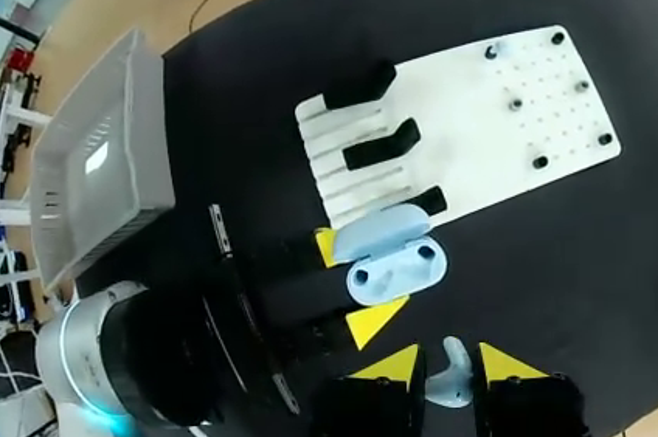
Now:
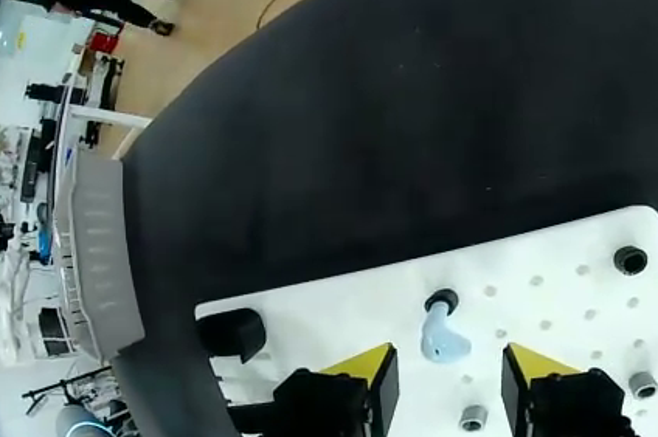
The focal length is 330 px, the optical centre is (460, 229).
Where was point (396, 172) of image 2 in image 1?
[458, 15]
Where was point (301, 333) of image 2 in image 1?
[410, 84]
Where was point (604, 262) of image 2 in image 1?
[549, 41]
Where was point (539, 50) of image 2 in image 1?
out of view
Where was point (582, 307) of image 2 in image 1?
[545, 56]
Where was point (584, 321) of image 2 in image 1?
[548, 61]
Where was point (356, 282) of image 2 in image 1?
[447, 52]
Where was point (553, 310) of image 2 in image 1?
[535, 57]
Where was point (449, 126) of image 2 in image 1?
[478, 1]
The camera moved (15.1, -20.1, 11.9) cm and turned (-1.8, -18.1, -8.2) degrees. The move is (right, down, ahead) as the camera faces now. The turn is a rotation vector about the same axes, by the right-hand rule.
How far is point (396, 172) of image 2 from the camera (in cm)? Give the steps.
In image 1: (458, 15)
Lens distortion: too large to triangulate
Depth ≈ 14.9 cm
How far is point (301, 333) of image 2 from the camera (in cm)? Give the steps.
In image 1: (410, 84)
Lens distortion: too large to triangulate
Depth ≈ 15.8 cm
